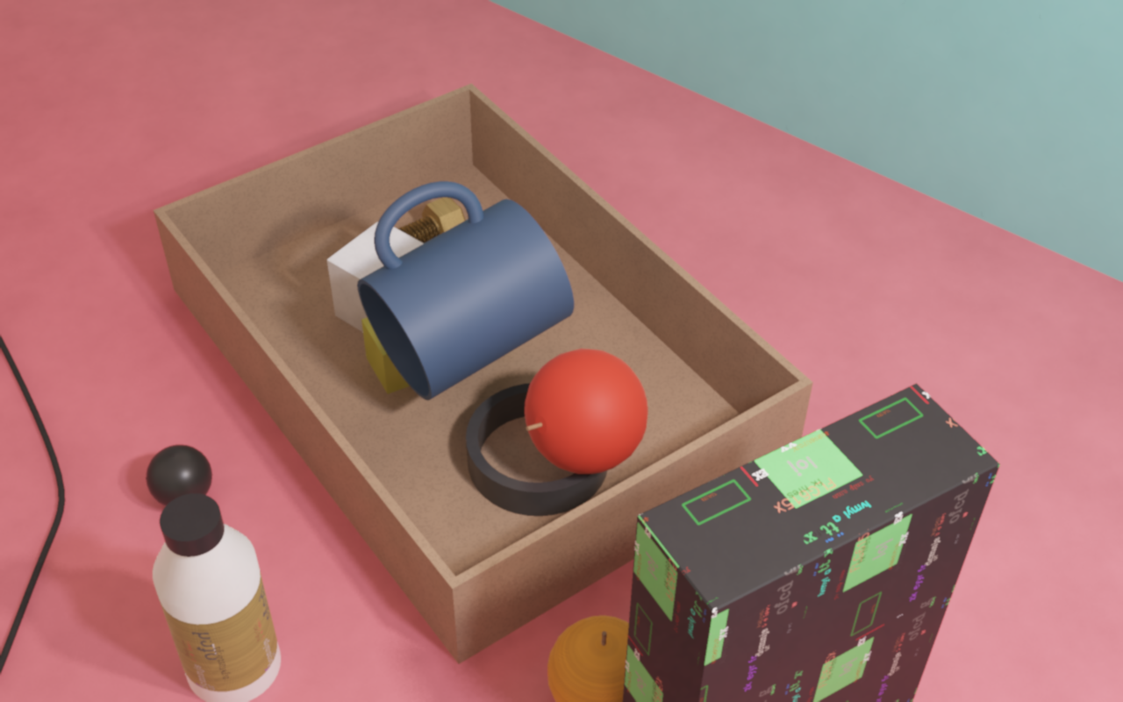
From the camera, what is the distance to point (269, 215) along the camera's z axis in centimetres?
101.3

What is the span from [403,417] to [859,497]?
392 millimetres

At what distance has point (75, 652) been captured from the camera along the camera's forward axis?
31.42 inches

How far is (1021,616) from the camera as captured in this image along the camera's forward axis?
82.1cm

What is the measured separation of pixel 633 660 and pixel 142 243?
0.56 meters

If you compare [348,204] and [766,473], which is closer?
[766,473]

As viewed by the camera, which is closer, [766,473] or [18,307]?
[766,473]

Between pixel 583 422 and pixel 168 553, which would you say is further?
pixel 583 422

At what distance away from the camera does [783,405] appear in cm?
84.4

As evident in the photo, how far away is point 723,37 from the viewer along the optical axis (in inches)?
44.47

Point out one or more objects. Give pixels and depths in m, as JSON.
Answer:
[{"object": "mug", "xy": [462, 290], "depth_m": 0.839}]

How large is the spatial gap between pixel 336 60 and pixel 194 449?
0.47m

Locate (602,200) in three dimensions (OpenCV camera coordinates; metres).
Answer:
(0.028, -0.104, 0.966)

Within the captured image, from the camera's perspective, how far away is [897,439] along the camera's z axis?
2.070ft

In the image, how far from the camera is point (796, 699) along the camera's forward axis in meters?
0.68

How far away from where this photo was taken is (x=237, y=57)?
1.21 m

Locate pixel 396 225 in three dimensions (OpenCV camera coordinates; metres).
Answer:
(-0.125, -0.095, 1.055)

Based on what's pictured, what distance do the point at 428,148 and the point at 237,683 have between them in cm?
46.1
